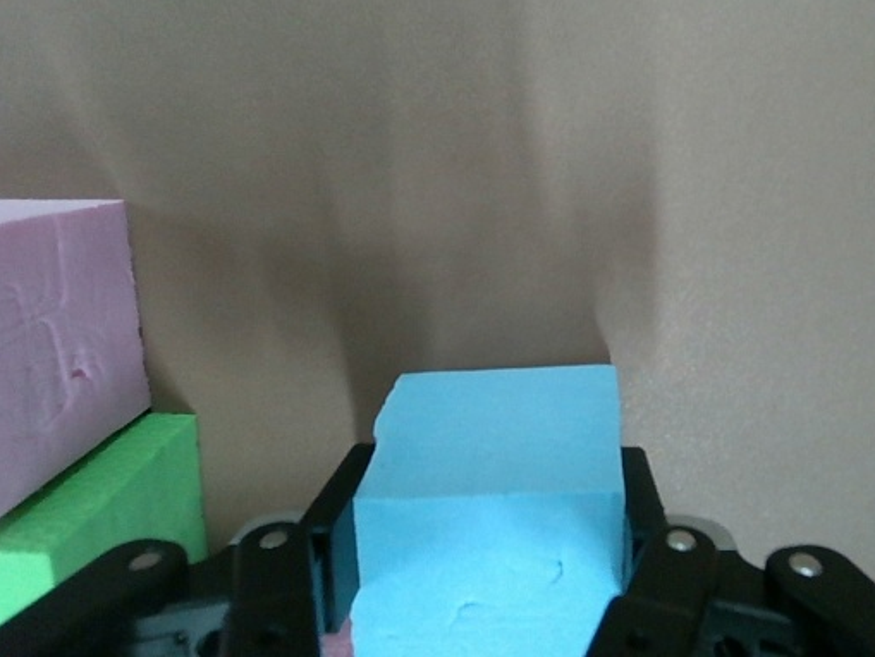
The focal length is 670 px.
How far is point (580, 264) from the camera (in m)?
0.177
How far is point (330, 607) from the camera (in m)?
0.123
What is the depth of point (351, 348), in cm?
18.3
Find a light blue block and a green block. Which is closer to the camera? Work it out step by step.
Light blue block: at (489, 503), depth ≈ 12.7 cm
Green block: at (133, 489), depth ≈ 15.9 cm
Compare the depths: 12.7 < 15.9
Closer: light blue block
